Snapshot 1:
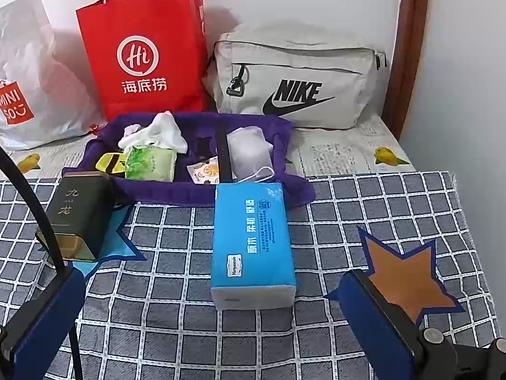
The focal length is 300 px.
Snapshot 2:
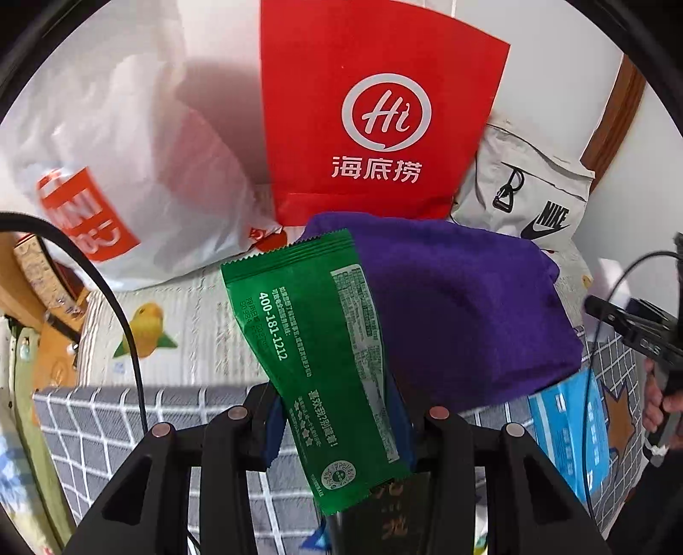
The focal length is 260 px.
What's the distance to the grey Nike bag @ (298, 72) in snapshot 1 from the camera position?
20.7 inches
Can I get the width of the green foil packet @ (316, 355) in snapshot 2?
1.8 inches
